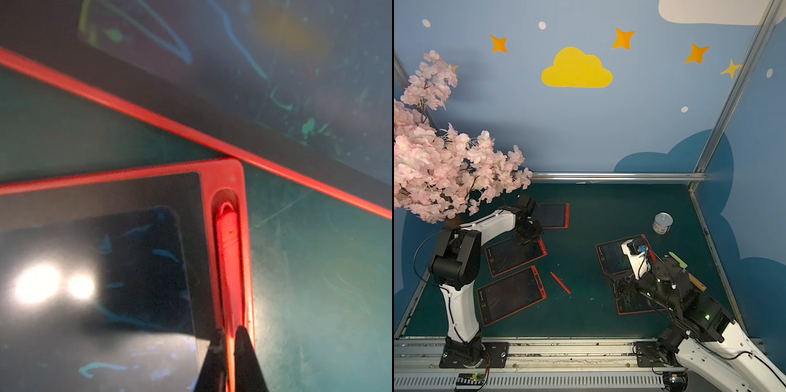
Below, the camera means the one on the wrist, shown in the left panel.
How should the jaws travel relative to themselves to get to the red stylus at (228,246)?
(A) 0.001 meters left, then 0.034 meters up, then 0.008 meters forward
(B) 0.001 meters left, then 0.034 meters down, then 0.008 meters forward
A

